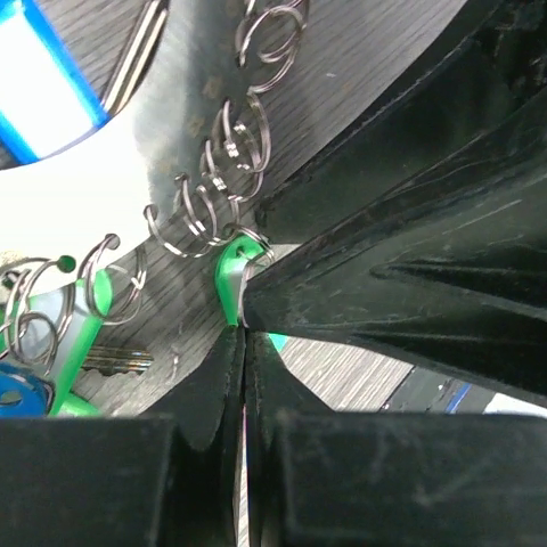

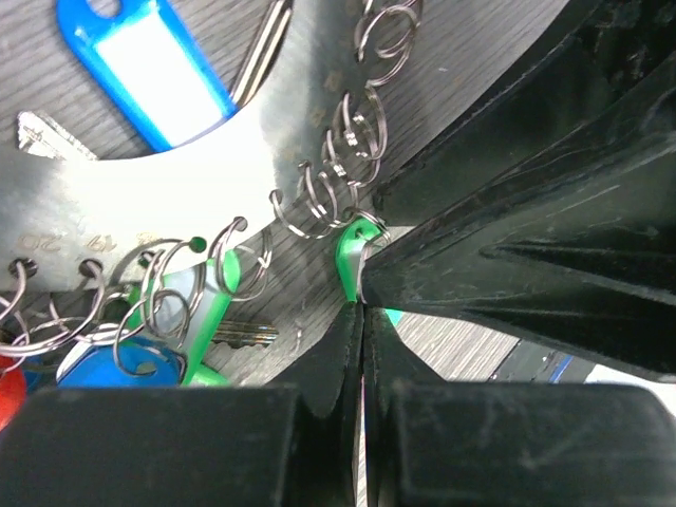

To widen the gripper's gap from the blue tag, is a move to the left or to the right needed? right
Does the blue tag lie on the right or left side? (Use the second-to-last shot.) left
